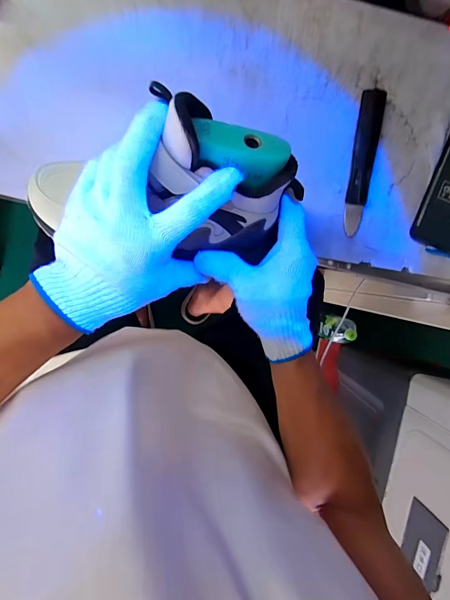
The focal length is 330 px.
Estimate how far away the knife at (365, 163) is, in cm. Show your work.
Opposite edges: (375, 88), (349, 238)
Actual size across the line of sight ≈ 18.4 cm
Apparent size = sqrt((375 - 349)^2 + (238 - 88)^2) = 152 px
Depth = focal length * actual size / apparent size = 330 * 18.4 / 152 = 39.9 cm
